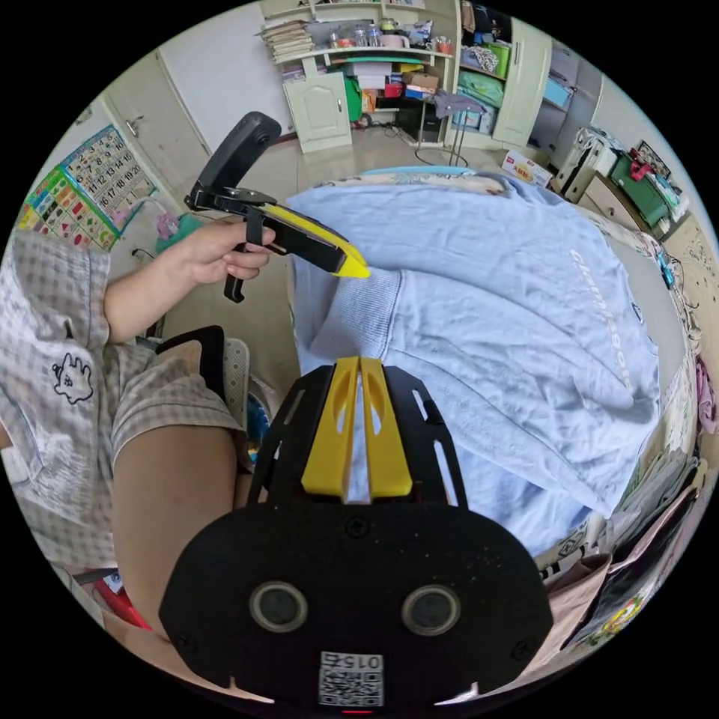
Q: Compute the depth of pixel x=485, y=467 in camera coordinates.
A) 106 mm
B) 411 mm
C) 209 mm
A: C
Q: Is pixel x=189, y=297 nearer to the camera than pixel x=520, y=398, or the other way round?
A) pixel x=520, y=398
B) pixel x=189, y=297
A: A
Q: How far off is pixel x=533, y=336 from whoever took this picture?
A) 62 mm
B) 120 mm
C) 236 mm
A: C
Q: Report the depth value at pixel x=477, y=316.
A) 161 mm
B) 239 mm
C) 529 mm
D) 356 mm
A: B
Q: I need the actual distance from pixel x=189, y=297 to pixel x=204, y=267, not the on-screen one.
A) 2625 mm
B) 1259 mm
A: B
